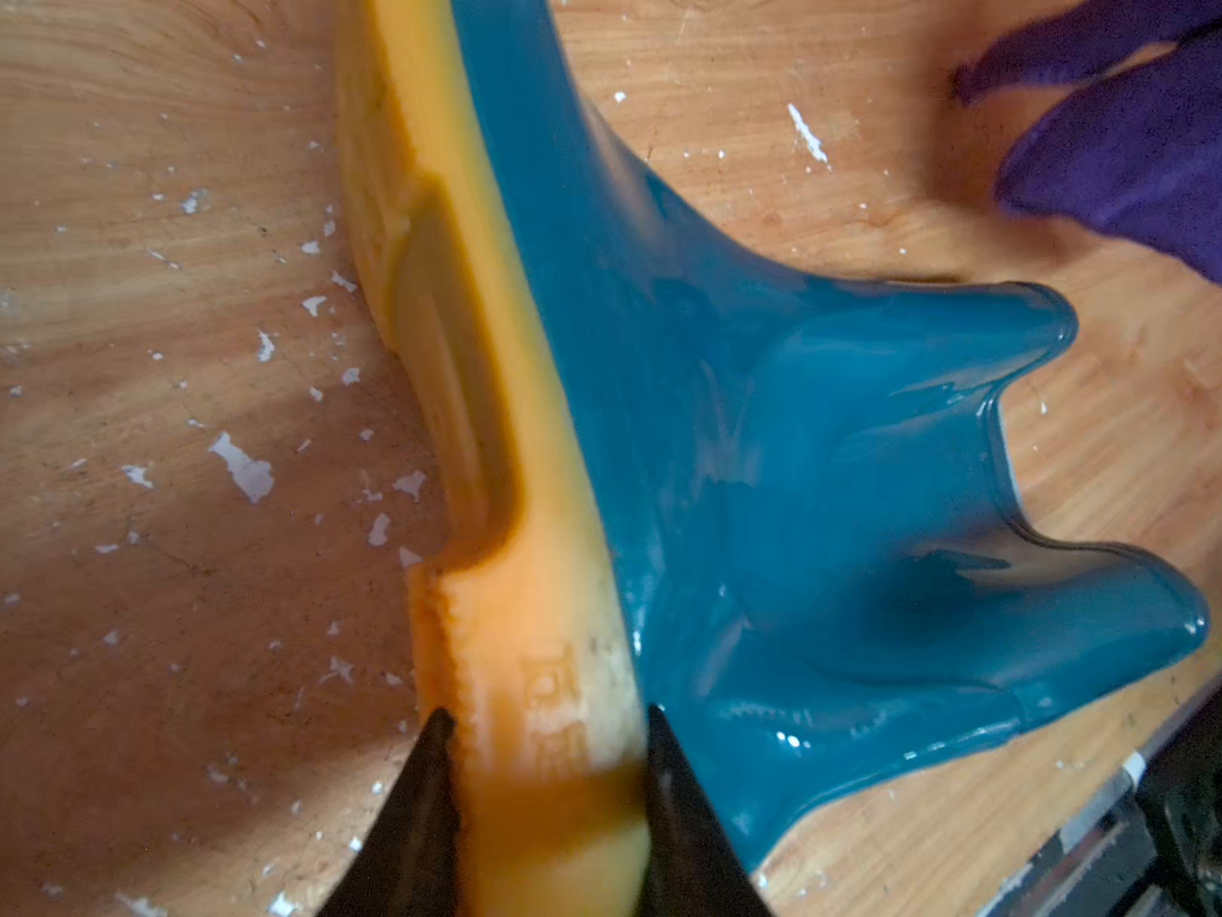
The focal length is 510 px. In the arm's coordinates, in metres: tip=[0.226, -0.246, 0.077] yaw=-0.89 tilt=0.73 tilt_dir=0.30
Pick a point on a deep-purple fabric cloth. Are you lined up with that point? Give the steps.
Deep-purple fabric cloth: at (1142, 157)
Where the gripper would land if lowered vertically: (543, 734)
Gap right in the picture ≈ 0.237 m
Gap up in the picture ≈ 0.165 m
Picture right, in the arm's axes = (cos(yaw), sin(yaw)) = (cos(-0.89), sin(-0.89)) = (0.629, -0.777)
Picture up, in the arm's axes = (-sin(yaw), cos(yaw)) = (0.777, 0.629)
Move = gap right * picture right + gap up * picture up = 0.237 * (0.629, -0.777) + 0.165 * (0.777, 0.629) = (0.277, -0.080) m
New position = tip + move = (0.226, -0.246) + (0.277, -0.080) = (0.503, -0.326) m
Distance to move = sqrt(0.277^2 + (-0.080)^2) = 0.288 m
Lined up (within 0.02 m)? 0.288 >= 0.02, so no
